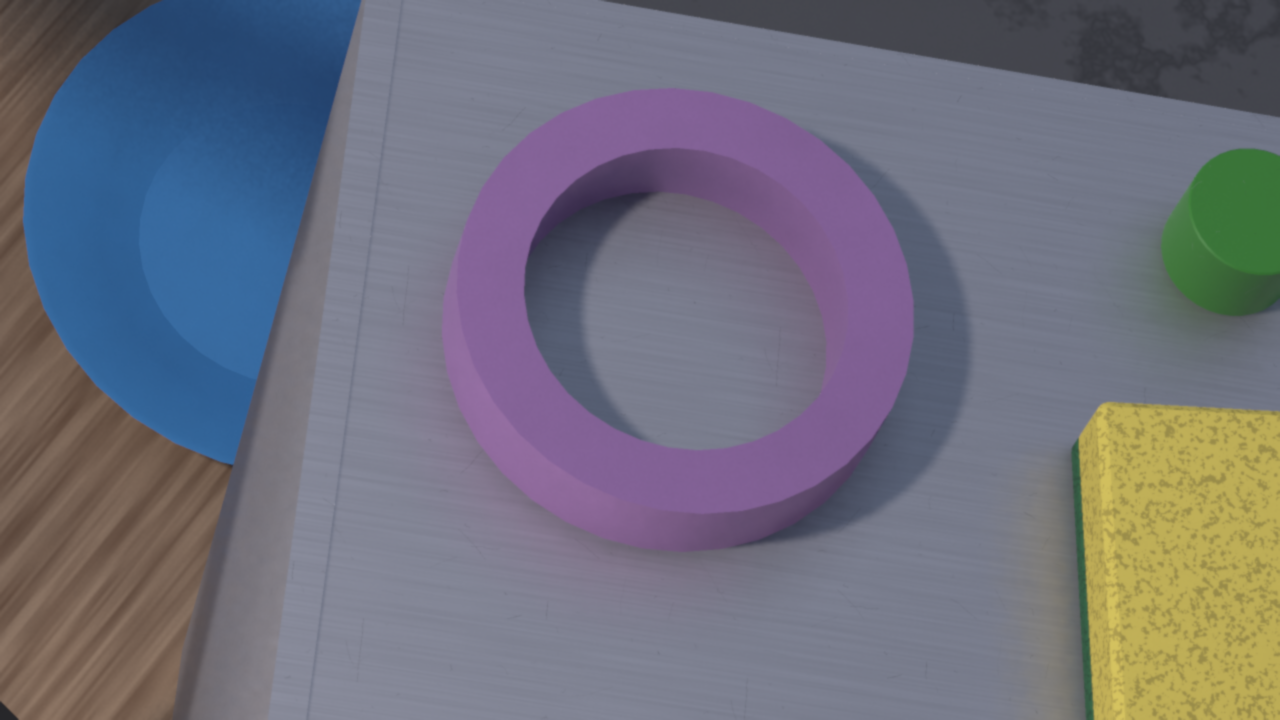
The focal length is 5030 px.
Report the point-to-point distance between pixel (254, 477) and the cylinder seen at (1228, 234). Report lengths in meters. 0.30
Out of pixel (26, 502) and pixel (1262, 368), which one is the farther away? pixel (26, 502)
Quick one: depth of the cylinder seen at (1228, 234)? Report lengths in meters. 1.19
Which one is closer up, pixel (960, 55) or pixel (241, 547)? pixel (241, 547)
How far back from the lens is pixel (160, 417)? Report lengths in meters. 1.64
